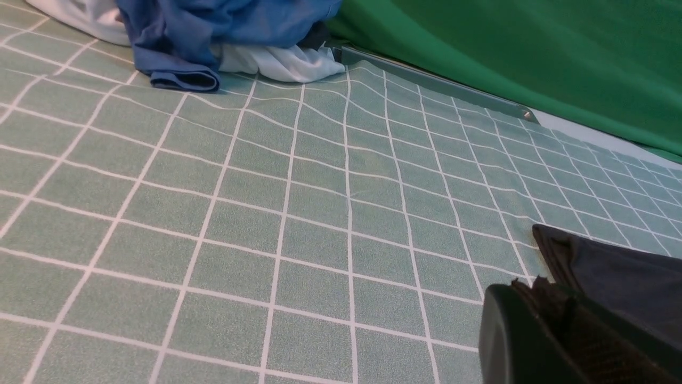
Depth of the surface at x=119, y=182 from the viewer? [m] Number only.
0.308
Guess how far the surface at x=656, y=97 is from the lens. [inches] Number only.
27.3
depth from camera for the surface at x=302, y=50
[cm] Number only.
51.7
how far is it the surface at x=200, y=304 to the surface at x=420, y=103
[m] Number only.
0.393
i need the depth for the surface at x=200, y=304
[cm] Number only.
25.8
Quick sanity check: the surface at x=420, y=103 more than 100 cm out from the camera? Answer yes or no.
no
